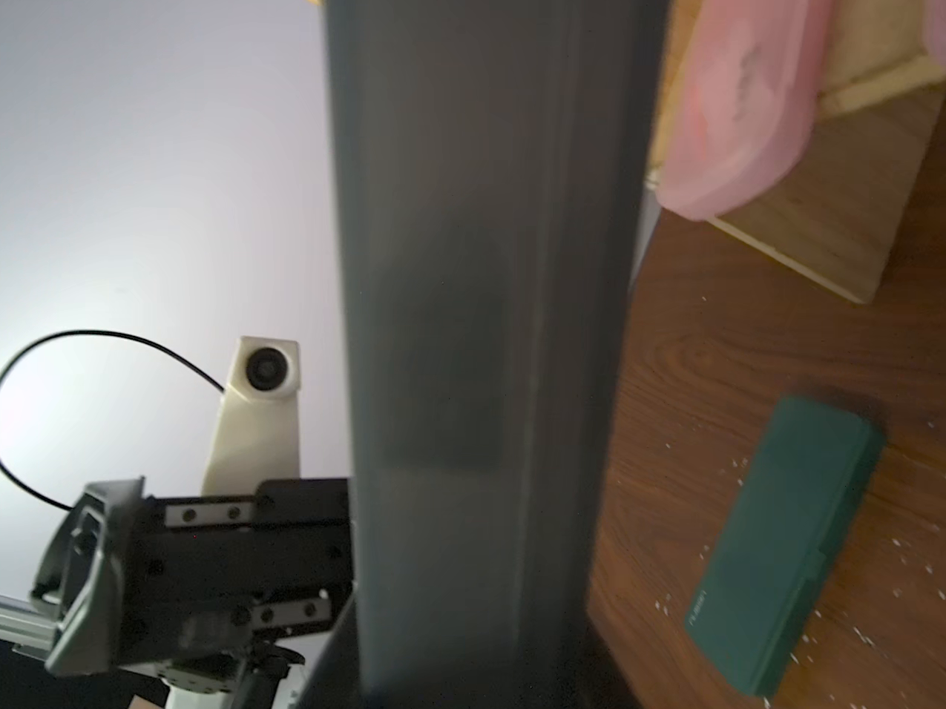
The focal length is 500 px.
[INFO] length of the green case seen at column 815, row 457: 19.7 cm.
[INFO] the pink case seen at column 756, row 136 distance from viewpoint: 20.7 cm.
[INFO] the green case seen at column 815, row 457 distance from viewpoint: 35.1 cm.
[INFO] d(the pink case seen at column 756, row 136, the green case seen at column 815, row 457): 25.4 cm.
